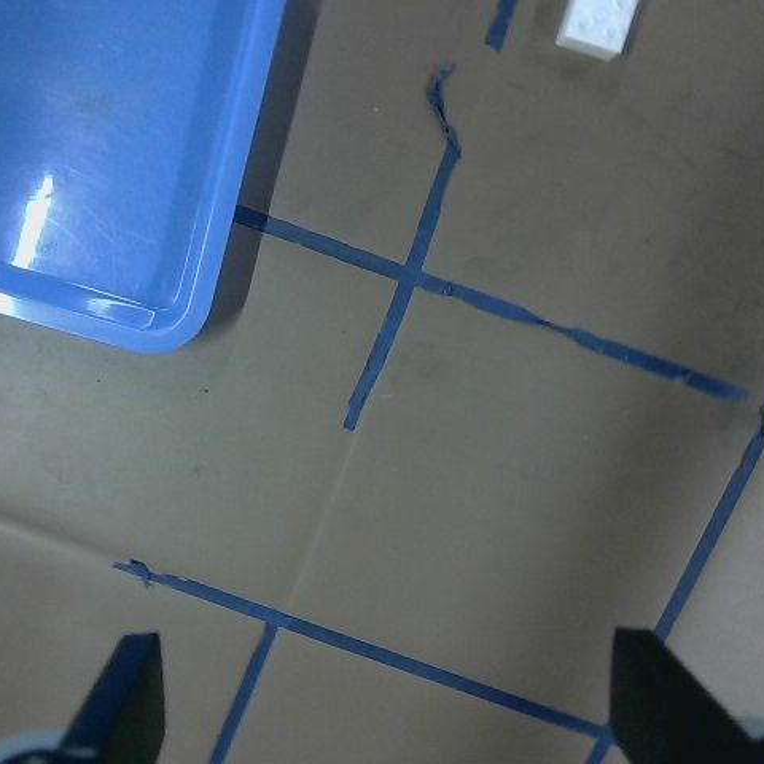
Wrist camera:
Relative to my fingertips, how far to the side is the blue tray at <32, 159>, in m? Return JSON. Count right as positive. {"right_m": -0.19}
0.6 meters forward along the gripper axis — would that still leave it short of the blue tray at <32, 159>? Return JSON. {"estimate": false}
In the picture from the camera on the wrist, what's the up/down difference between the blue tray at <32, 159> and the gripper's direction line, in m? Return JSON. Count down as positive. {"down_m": -0.16}
